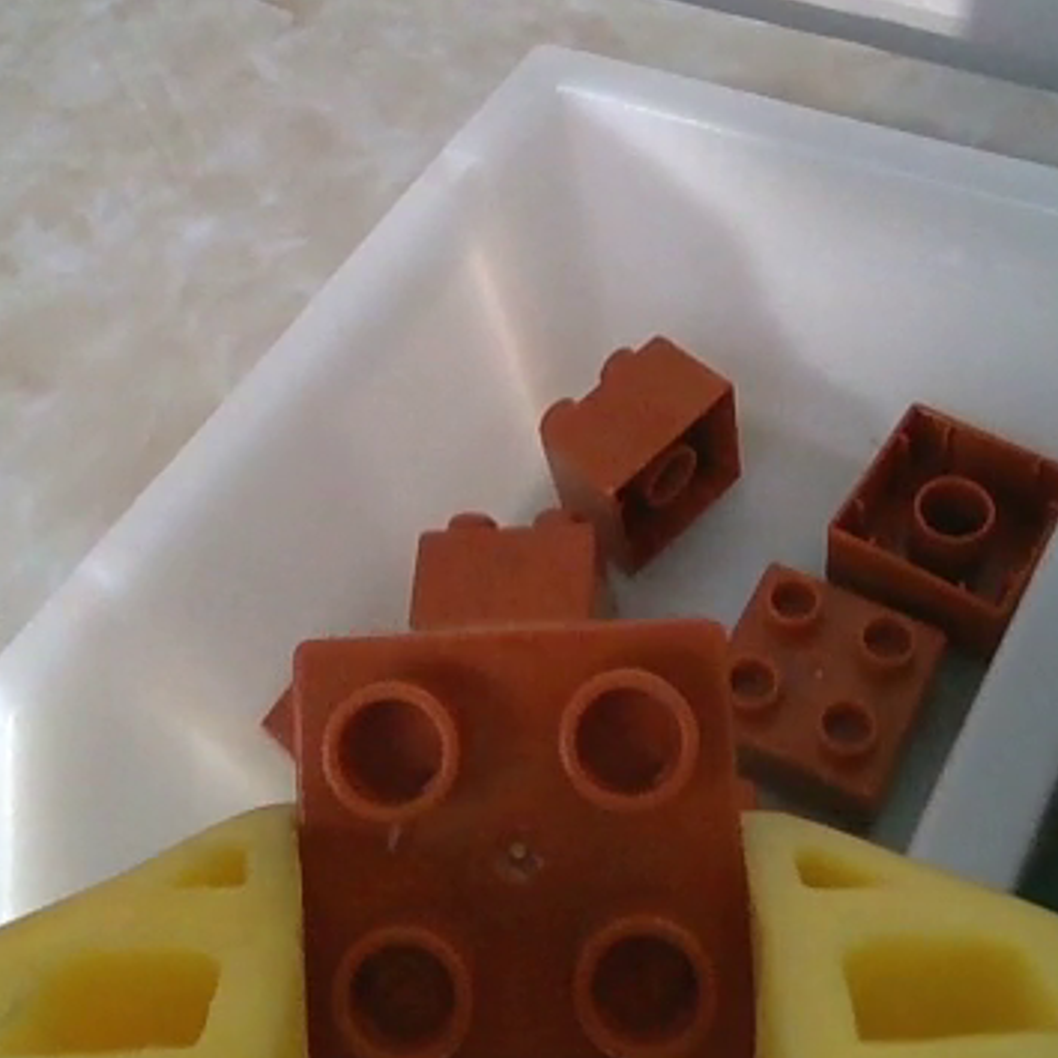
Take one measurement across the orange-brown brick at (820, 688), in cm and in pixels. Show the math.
Actual span ≈ 3.3 cm
Edges: (782, 783), (858, 598)
Span in the image = √((858 − 782)² + (783 − 598)²) = 200 px
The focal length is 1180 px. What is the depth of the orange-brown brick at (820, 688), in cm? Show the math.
Depth = focal length × actual span ÷ span in the image = 1180 × 3.3 ÷ 200 = 19.5 cm
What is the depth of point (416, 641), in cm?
8.2
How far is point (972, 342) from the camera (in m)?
0.193
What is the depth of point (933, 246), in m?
0.183
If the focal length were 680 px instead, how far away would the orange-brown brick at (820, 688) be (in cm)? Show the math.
Depth = focal length × actual span ÷ span in the image = 680 × 3.3 ÷ 200 = 11.2 cm
